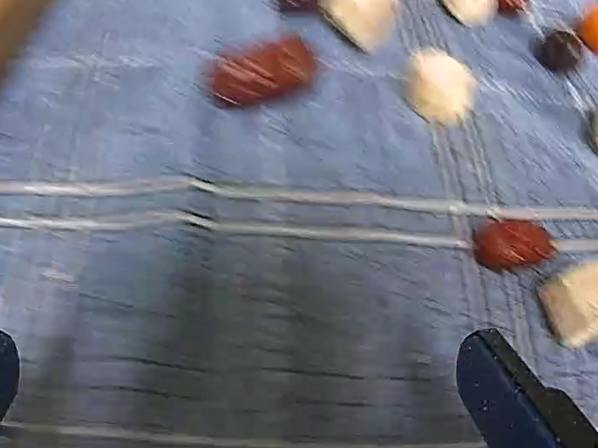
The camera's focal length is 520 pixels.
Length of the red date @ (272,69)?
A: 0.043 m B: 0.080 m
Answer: A: 0.043 m
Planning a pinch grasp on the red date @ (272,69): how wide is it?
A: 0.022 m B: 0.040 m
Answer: A: 0.022 m
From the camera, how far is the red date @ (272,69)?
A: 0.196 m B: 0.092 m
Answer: A: 0.196 m
